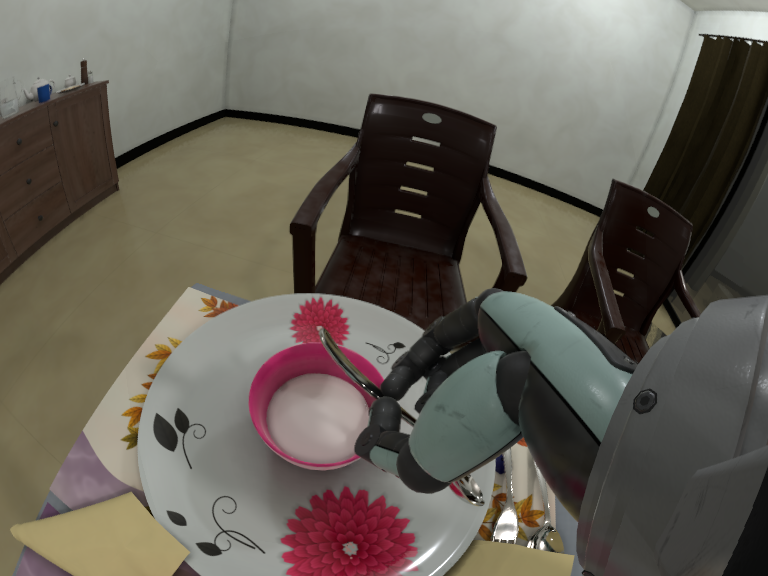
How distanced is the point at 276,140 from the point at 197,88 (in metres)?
1.110

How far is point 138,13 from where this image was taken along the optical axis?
4.757 ft

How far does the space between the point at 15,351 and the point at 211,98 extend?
3.158 meters

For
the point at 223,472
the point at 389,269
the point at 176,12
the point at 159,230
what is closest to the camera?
the point at 223,472

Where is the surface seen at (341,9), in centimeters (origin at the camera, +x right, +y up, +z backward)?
(-40.3, 263.9, -239.2)

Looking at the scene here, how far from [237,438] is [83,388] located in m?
1.159

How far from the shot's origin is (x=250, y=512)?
0.196 meters

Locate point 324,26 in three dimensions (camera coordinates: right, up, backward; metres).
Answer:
(-0.576, 2.533, -2.523)

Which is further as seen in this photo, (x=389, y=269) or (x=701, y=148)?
(x=701, y=148)

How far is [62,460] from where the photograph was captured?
621 mm

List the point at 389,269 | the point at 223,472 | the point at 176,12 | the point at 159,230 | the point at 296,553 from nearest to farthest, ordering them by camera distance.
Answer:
the point at 296,553
the point at 223,472
the point at 389,269
the point at 159,230
the point at 176,12

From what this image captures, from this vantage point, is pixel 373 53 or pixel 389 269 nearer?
pixel 389 269

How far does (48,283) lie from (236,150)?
189.0cm

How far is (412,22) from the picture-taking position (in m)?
2.391

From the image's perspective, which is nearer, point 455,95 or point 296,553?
point 296,553

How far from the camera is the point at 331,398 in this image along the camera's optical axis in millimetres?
261

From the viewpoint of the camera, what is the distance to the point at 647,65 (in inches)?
79.48

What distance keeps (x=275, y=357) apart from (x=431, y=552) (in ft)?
0.632

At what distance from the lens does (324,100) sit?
3.033m

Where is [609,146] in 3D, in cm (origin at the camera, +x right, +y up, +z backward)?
(230.3, 144.5, -267.2)

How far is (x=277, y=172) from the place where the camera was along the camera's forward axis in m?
2.292

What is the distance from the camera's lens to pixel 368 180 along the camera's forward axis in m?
1.032

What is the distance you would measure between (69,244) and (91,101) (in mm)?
877
